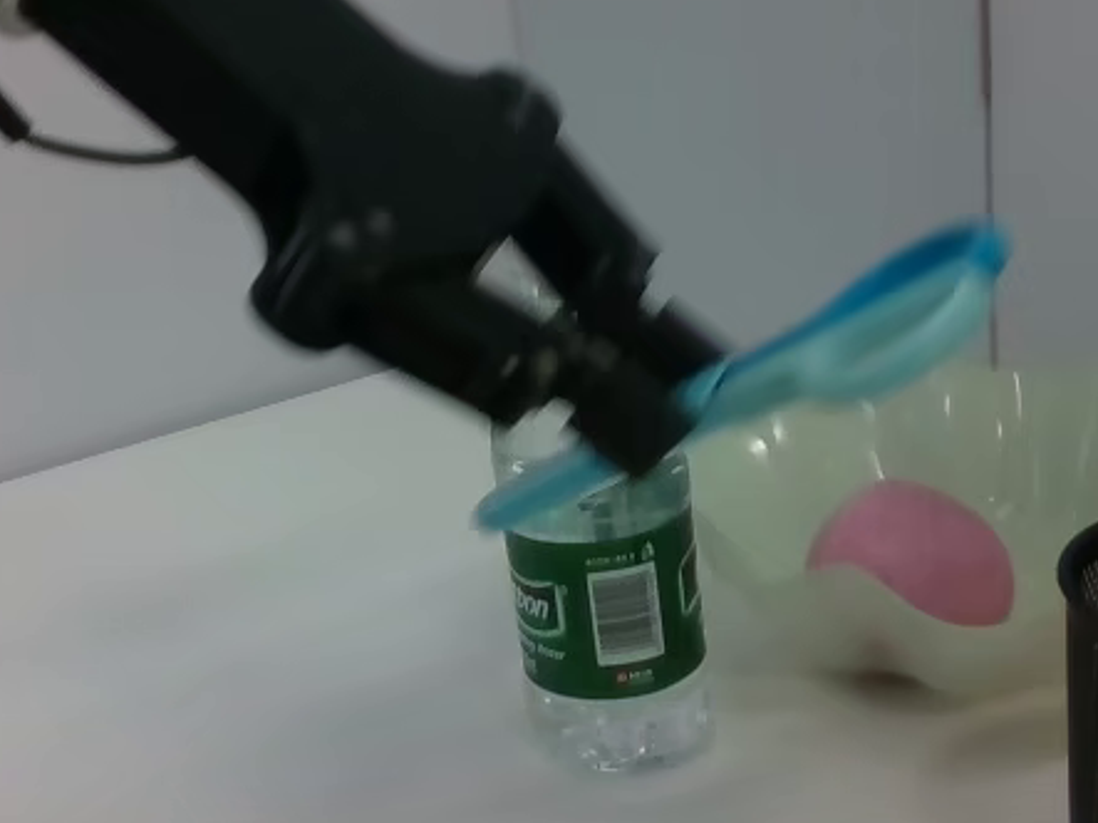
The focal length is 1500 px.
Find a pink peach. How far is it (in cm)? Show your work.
Location: (913, 556)
Edge pixels: (835, 513), (1013, 584)
Apparent span = √((1013 - 835)² + (584 - 513)²) = 192 px
Real span ≈ 5.9 cm
Depth = focal length × real span / apparent span = 1500 × 5.9 / 192 = 46.1 cm
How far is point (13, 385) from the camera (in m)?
0.846
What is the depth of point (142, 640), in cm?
62.0
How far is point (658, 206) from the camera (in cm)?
85.8
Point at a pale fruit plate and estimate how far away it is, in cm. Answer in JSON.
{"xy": [1086, 449], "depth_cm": 57.5}
